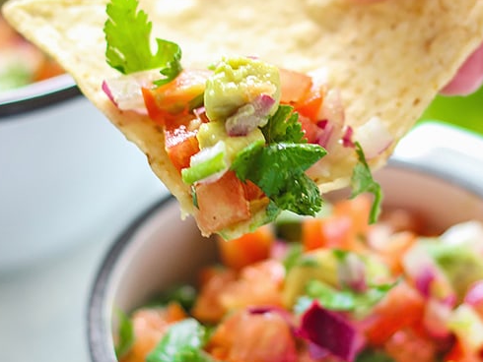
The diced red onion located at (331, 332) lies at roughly 13.0 inches from the camera.
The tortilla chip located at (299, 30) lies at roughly 13.2 inches from the camera.
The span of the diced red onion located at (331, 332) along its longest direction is 0.5 inches.
